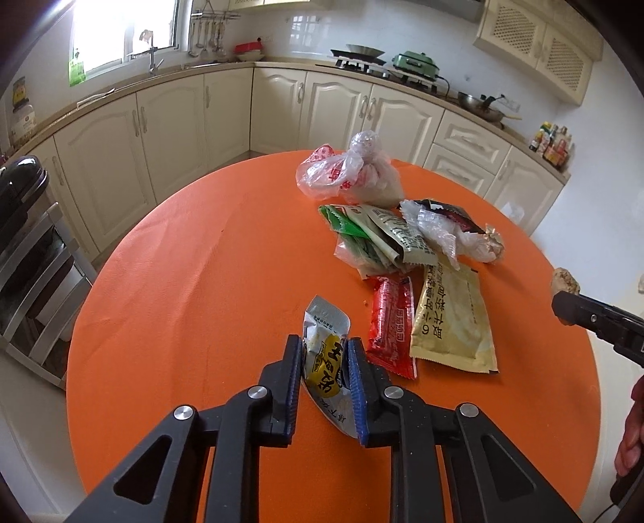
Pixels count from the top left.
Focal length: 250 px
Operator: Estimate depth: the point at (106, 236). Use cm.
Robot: 92.0 centimeters.
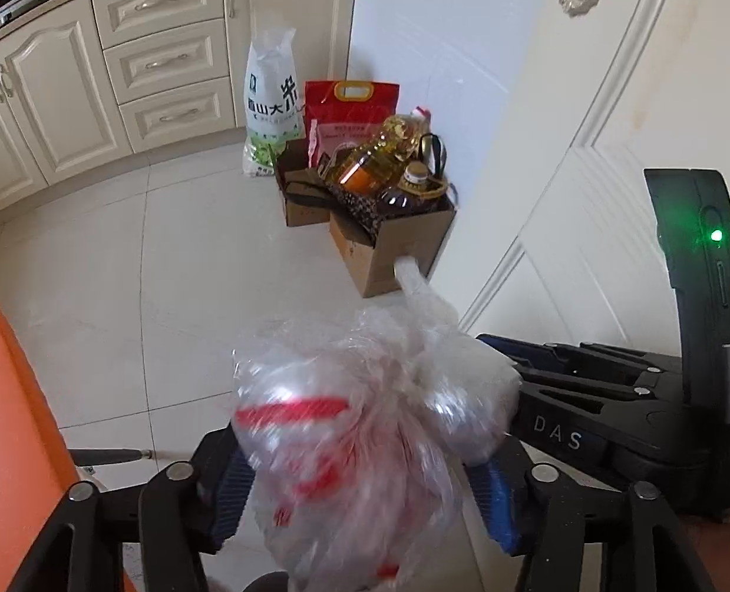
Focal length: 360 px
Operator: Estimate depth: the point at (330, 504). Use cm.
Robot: 8.2 centimeters.
